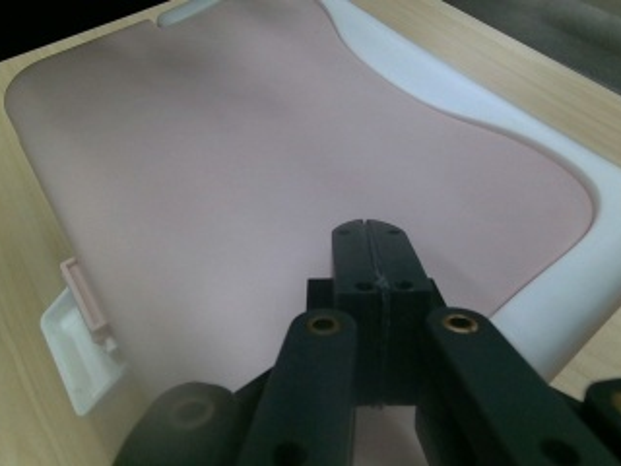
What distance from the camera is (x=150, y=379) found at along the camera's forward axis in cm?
9.3

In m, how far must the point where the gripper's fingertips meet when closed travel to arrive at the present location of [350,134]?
0.044

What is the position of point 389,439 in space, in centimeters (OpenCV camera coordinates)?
(1.5, 3.9, 7.9)

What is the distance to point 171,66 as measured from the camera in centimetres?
16.7

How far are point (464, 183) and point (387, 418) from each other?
0.066 meters

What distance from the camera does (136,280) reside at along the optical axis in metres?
0.103

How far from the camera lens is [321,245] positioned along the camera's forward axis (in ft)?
0.342

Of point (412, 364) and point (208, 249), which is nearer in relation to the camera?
point (412, 364)

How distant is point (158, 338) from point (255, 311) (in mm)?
22

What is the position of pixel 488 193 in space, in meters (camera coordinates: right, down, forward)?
(0.047, -0.011, 0.111)

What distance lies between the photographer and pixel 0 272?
0.977 feet

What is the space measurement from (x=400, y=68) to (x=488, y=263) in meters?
0.093

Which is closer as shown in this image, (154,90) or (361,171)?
(361,171)

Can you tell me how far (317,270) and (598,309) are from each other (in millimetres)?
66

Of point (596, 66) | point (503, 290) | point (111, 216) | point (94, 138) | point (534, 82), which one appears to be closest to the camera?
point (503, 290)

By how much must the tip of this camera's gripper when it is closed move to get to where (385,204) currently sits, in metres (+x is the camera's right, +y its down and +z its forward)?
(0.007, -0.014, 0.000)

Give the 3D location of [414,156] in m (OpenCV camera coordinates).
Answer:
(0.031, -0.023, 0.125)

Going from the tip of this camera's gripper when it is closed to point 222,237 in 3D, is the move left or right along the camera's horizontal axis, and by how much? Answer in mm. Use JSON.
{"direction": "left", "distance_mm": 36}

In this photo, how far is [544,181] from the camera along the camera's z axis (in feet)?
0.366

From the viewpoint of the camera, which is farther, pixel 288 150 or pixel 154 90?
pixel 154 90

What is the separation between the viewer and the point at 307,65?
164mm

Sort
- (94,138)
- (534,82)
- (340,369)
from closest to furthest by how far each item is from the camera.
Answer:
1. (340,369)
2. (94,138)
3. (534,82)

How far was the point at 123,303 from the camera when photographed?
101 millimetres

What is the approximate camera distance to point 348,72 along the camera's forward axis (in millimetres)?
161

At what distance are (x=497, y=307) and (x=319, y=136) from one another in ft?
0.247

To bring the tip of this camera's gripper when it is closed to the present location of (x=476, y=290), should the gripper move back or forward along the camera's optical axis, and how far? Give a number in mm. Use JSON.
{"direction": "back", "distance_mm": 19}
